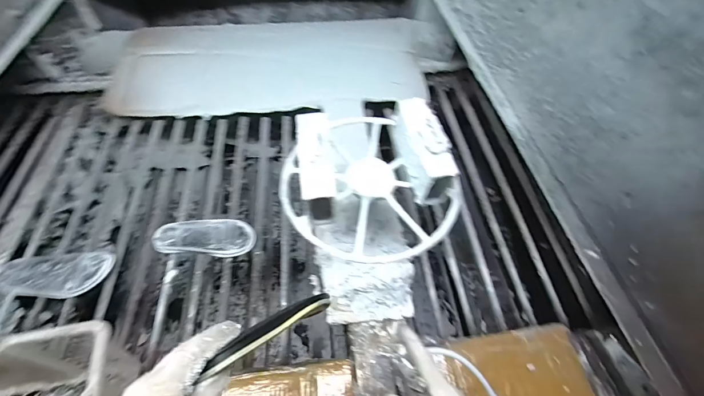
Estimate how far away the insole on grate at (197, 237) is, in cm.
79.7
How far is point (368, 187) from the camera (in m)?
0.519
